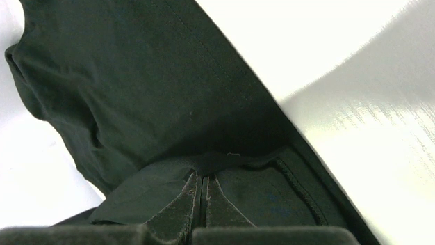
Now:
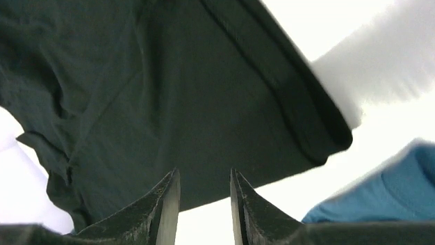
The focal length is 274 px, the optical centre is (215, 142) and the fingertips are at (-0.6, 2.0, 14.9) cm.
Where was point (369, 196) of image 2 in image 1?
out of view
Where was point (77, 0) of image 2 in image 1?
[112, 65]
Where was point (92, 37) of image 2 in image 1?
[126, 96]
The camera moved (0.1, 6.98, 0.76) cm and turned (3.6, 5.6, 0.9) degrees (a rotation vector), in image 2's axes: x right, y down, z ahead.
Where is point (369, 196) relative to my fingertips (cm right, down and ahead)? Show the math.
In image 1: out of view, so can't triangulate
Depth by eye ≈ 15.4 cm
Right of the camera = (x - centre x) * depth / focal length = (369 - 215) * 15.4 / 274 = 8.7 cm
Down from the camera = (y - centre y) * depth / focal length = (196 - 142) * 15.4 / 274 = 3.0 cm
Offset = (right, down, depth) - fingertips = (8.7, 3.0, 15.4) - (-0.6, 2.0, 14.9) = (9.3, 1.0, 0.5) cm
Is that point where the fingertips would close? no
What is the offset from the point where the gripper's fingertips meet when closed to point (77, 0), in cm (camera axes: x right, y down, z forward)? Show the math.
In image 1: (112, 65)
Lens distortion: small
Corrected for the turn = (112, 65) rotated by (-3.6, -5.6, -0.9) degrees = (81, 82)
Disparity in y = 82 - 0 = 82 px
Pixels from centre = 82 - 142 = -60 px
Depth = (focal length * move down - pixels from centre * move ahead) / disparity = (274 * 6.98 - (-60) * 0.76) / 82 = (1912.52 - (-45.6)) / 82 = 1958.12 / 82 = 23.9 cm
Right of the camera ≈ -12.3 cm
Down from the camera ≈ -12.5 cm
Offset = (right, down, depth) - fingertips = (-12.3, -12.5, 23.9) - (-0.6, 2.0, 14.9) = (-11.7, -14.5, 9.0) cm
Is that point where the fingertips would close? no
